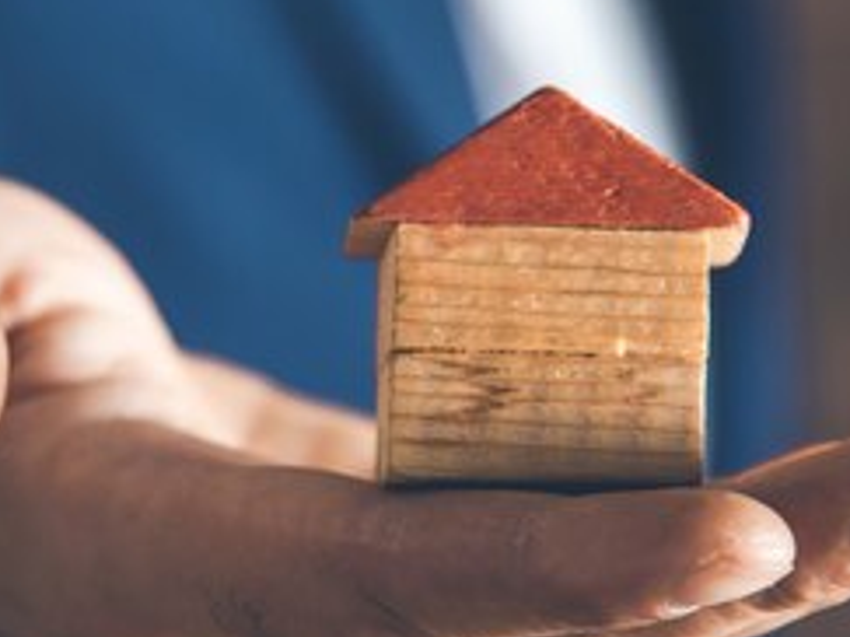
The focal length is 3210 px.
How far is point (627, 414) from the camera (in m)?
0.367
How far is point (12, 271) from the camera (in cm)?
39.0
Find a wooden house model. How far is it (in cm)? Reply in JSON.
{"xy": [543, 306], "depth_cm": 36.9}
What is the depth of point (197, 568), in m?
0.365
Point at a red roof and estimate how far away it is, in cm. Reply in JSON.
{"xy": [554, 183], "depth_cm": 36.6}
